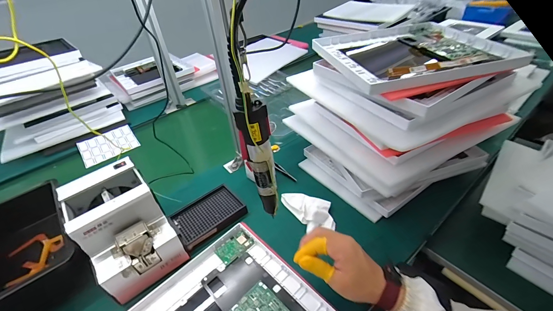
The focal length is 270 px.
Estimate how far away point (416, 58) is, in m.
0.51
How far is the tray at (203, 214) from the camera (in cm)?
55.0
